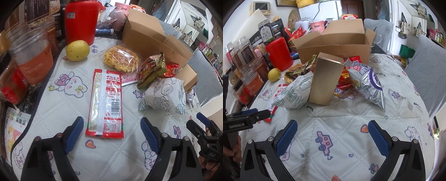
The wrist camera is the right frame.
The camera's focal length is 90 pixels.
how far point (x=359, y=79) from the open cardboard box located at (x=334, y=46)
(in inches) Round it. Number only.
5
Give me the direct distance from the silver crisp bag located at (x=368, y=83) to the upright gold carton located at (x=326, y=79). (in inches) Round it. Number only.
3
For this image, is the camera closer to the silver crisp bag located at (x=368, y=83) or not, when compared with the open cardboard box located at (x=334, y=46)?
Yep
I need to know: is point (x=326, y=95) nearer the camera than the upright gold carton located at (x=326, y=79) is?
Nope
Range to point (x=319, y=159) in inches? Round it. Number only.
5
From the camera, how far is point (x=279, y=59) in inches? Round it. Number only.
12
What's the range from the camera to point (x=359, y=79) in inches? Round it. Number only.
6
